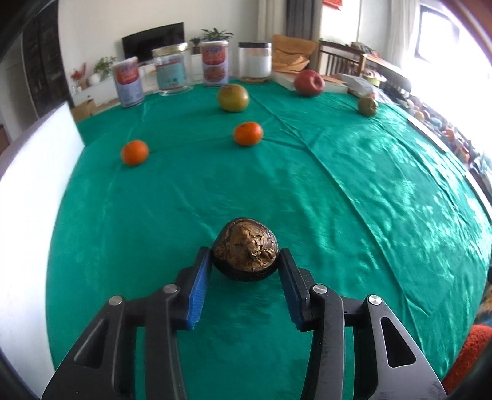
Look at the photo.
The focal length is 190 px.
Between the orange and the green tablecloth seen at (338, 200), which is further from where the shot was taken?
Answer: The orange
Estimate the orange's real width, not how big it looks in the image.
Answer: 36 mm
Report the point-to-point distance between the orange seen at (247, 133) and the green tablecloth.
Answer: 125 mm
